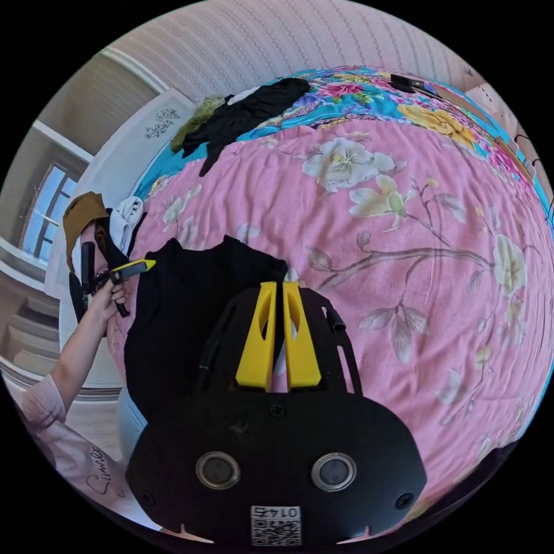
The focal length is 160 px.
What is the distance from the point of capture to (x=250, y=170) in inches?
8.10

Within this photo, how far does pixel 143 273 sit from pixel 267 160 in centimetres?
32.4

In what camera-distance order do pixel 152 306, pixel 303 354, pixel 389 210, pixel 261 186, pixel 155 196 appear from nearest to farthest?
pixel 303 354 < pixel 389 210 < pixel 261 186 < pixel 152 306 < pixel 155 196

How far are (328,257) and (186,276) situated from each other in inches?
7.99

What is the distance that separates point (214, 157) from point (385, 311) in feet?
1.342

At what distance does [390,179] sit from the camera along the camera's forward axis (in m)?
0.122

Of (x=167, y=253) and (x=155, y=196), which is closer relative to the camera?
(x=167, y=253)

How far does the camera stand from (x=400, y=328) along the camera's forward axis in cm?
10.4

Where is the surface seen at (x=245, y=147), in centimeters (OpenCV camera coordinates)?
(-6.7, -26.8, 24.9)

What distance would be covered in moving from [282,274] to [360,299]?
0.076 meters

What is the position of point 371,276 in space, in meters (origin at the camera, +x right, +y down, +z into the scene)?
(0.076, -0.005, 0.120)

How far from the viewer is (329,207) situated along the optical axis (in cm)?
14.6

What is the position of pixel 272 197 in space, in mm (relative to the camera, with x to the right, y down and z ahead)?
(-9, -104, 180)

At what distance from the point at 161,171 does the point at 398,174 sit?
93.4cm

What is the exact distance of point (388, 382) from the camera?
0.097 meters

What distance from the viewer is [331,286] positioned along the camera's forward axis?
0.136 m

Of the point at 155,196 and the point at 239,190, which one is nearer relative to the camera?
the point at 239,190

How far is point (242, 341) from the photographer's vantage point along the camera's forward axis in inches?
2.88

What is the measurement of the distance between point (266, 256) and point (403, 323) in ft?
0.461

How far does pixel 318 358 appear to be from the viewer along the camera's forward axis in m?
0.066

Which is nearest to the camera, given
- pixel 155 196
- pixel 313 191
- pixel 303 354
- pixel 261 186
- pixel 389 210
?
pixel 303 354

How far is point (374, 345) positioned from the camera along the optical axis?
0.361 ft

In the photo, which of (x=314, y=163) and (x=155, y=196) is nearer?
(x=314, y=163)
